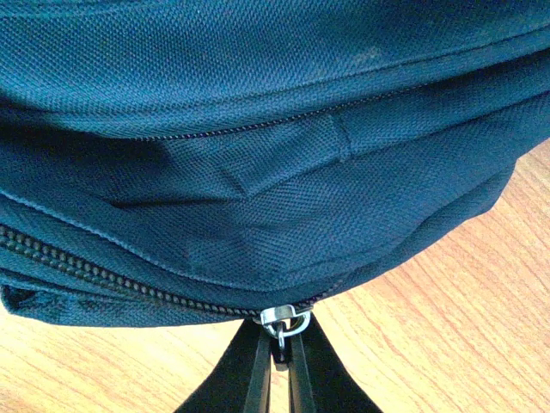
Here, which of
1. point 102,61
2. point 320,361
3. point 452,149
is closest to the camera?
point 320,361

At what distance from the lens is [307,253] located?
10.2cm

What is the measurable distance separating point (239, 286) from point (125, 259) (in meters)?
0.032

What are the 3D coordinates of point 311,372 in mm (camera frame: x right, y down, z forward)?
(7, 30, 61)

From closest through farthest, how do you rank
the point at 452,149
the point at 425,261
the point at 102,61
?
the point at 102,61
the point at 452,149
the point at 425,261

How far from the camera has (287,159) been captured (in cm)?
10.8

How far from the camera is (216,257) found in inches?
3.86

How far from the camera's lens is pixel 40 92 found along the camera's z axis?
8.8 cm

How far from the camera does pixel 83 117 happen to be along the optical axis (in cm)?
9.3

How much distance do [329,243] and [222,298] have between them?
0.118ft

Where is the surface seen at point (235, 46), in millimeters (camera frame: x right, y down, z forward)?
(-11, -45, 94)

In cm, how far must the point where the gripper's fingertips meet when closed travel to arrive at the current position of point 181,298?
2.9

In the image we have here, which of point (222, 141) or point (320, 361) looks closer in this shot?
point (320, 361)

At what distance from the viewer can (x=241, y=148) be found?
0.354 feet

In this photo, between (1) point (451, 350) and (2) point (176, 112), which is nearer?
(2) point (176, 112)

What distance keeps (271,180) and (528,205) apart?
0.143 meters

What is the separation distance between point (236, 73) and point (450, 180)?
0.079 metres

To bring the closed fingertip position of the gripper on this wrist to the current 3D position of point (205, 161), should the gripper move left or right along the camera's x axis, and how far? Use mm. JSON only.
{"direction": "left", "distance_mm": 23}

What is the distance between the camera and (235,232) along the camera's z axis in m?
0.103

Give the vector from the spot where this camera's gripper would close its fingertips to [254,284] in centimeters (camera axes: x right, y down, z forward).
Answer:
(-0.7, -1.1, 0.2)

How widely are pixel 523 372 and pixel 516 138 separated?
0.150 metres

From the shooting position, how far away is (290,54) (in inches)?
3.75

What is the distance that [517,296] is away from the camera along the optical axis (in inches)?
7.08

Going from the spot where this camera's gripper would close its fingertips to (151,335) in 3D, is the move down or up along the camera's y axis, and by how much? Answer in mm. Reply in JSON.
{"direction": "down", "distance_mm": 29}

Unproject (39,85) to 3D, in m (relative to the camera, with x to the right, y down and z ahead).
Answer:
(-0.062, -0.032, 0.088)
